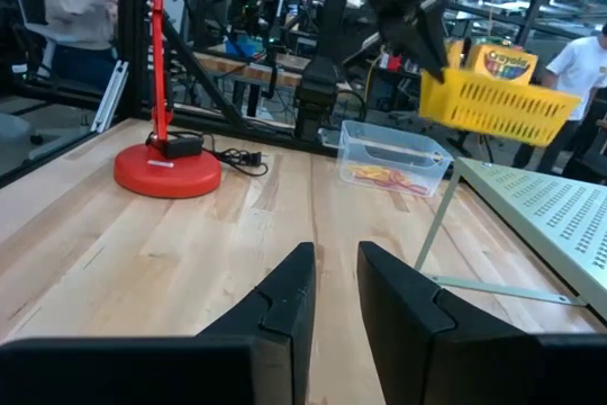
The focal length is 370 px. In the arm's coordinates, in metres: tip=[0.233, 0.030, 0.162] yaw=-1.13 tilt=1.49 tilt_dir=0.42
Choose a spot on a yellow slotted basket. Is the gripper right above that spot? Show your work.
Yellow slotted basket: pixel (482, 105)
Going straight down, the gripper lands: below the picture
Error right in the picture ≈ 0.172 m
Error up in the picture ≈ 0.301 m
Picture right, in the arm's axes = (cos(yaw), sin(yaw)) = (cos(-1.13), sin(-1.13)) = (0.427, -0.904)
Picture up, in the arm's axes = (-sin(yaw), cos(yaw)) = (0.904, 0.427)
Move = error right * picture right + error up * picture up = 0.172 * (0.427, -0.904) + 0.301 * (0.904, 0.427) = (0.346, -0.027) m
New position = tip + move = (0.233, 0.030) + (0.346, -0.027) = (0.579, 0.003) m
Distance to move = sqrt(0.346^2 + (-0.027)^2) = 0.347 m
Lined up (within 0.02 m)? 0.347 >= 0.02, so no
